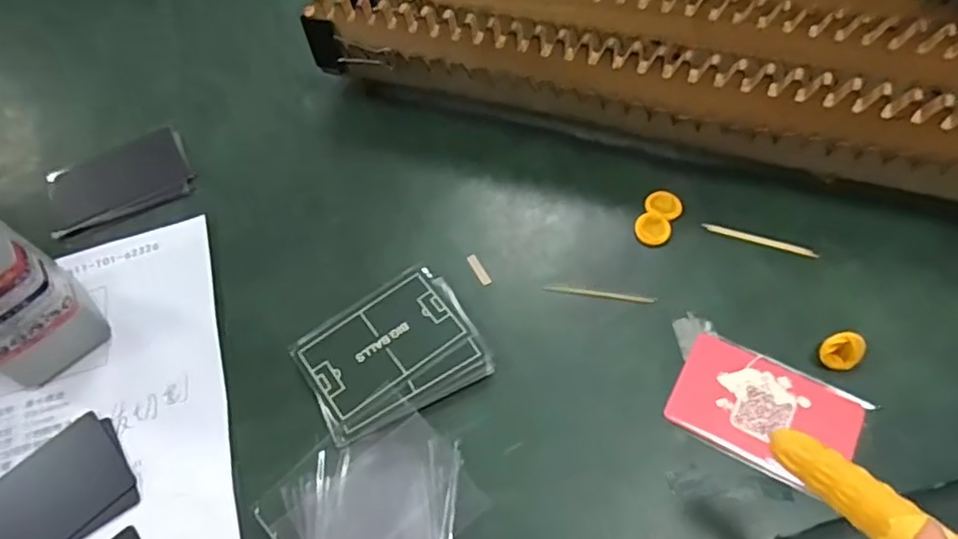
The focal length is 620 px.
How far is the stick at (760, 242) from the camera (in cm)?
36.6
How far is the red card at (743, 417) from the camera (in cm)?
31.6
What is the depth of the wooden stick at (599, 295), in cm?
35.4
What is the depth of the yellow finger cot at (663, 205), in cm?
38.0
